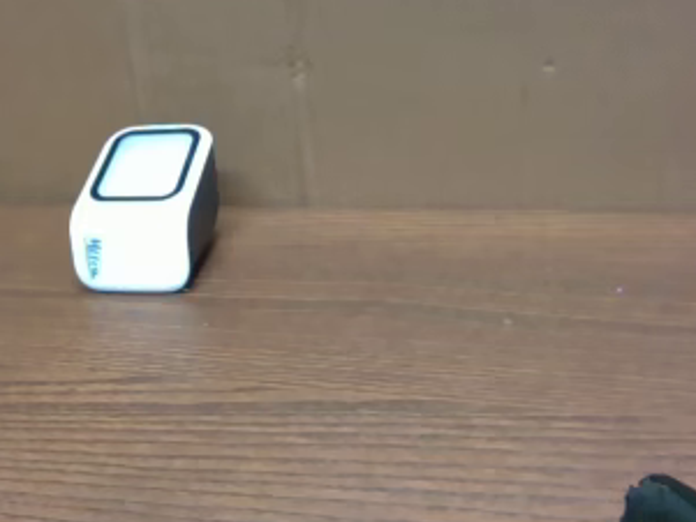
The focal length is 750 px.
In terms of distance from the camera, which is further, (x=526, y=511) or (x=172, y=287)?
(x=172, y=287)

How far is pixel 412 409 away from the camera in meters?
0.41

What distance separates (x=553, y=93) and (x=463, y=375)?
0.862 ft

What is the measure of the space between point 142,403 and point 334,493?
0.13 metres

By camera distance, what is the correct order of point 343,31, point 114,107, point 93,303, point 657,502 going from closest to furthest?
point 657,502, point 93,303, point 343,31, point 114,107

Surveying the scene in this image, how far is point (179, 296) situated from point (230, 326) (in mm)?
60

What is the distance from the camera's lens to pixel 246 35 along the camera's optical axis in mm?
610

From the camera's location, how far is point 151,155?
563 mm

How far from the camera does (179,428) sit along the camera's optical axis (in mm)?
403

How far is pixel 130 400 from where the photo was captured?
0.43m

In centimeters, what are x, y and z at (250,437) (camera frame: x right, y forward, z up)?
(-5.2, 39.6, -9.3)

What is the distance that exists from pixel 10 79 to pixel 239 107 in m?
0.23

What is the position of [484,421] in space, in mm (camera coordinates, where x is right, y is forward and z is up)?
(70, 403, -83)

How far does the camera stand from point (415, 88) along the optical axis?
1.991 feet

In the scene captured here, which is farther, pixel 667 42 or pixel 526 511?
pixel 667 42

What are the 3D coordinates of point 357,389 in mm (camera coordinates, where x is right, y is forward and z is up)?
(4, 430, -72)

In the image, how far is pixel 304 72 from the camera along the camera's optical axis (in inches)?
24.26

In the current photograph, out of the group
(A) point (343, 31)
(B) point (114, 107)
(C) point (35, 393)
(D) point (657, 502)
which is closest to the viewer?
(D) point (657, 502)

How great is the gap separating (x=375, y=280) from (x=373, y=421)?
0.506ft

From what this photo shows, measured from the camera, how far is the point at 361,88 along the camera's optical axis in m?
0.61

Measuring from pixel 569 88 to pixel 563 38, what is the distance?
0.04 m

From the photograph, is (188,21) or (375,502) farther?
(188,21)

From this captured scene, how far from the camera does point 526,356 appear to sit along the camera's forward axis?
453 mm
